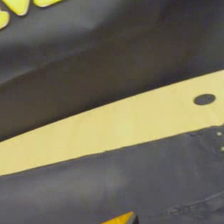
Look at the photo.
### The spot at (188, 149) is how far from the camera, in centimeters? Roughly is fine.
Somewhere near 37 cm.

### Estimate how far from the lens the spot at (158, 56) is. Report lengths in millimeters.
The spot at (158, 56) sits about 618 mm away.

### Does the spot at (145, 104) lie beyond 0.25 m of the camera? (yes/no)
yes

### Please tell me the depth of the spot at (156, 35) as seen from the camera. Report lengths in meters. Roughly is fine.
The spot at (156, 35) sits about 0.58 m away.

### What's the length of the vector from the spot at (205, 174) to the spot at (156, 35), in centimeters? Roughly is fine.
Roughly 45 cm in a straight line.

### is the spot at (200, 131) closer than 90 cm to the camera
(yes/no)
yes

